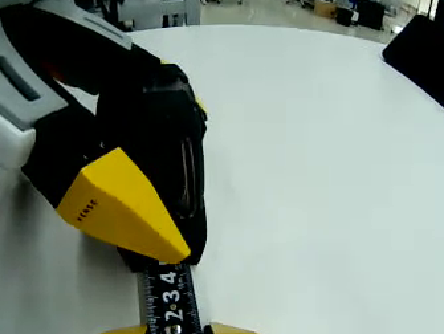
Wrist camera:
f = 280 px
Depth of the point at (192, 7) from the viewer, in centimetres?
82.7 centimetres
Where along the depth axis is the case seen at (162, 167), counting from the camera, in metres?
0.108 metres
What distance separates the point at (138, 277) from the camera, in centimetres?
13.2 centimetres
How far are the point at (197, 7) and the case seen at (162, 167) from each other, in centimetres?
90.1 centimetres
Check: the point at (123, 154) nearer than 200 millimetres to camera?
yes
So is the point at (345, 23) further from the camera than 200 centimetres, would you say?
yes
